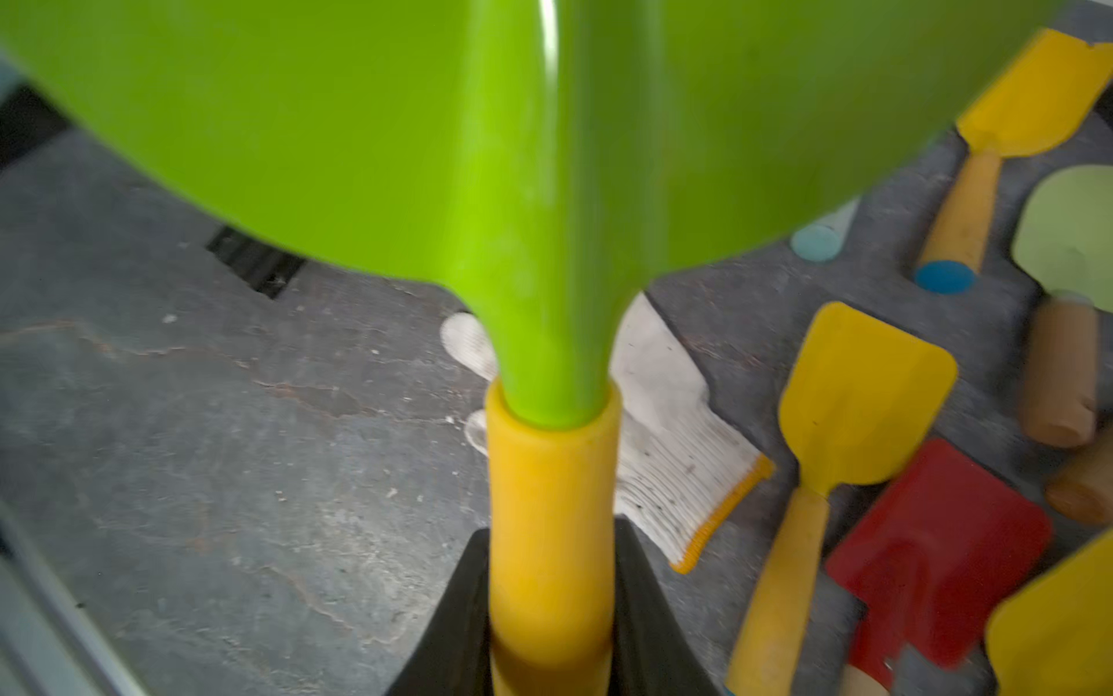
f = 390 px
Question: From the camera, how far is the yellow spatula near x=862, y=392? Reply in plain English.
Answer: Its depth is about 22.8 cm.

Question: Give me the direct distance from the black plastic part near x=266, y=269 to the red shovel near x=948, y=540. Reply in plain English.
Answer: About 45.0 cm apart.

